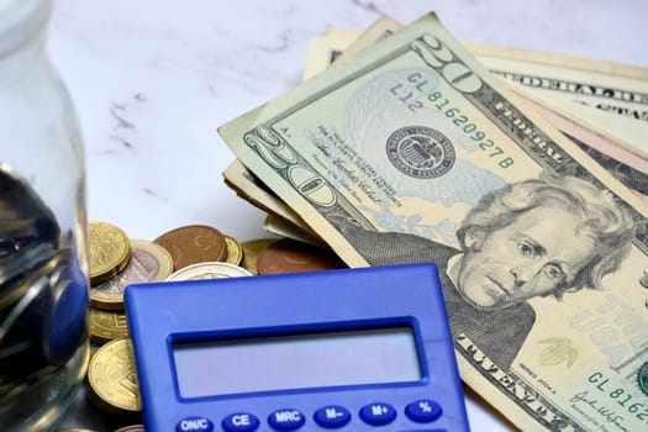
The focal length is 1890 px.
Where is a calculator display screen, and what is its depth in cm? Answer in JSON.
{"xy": [296, 362], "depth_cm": 43.9}
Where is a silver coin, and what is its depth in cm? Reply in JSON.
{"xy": [209, 272], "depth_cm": 46.9}
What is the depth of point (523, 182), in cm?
49.7
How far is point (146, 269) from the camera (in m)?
0.475
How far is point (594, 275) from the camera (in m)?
0.480
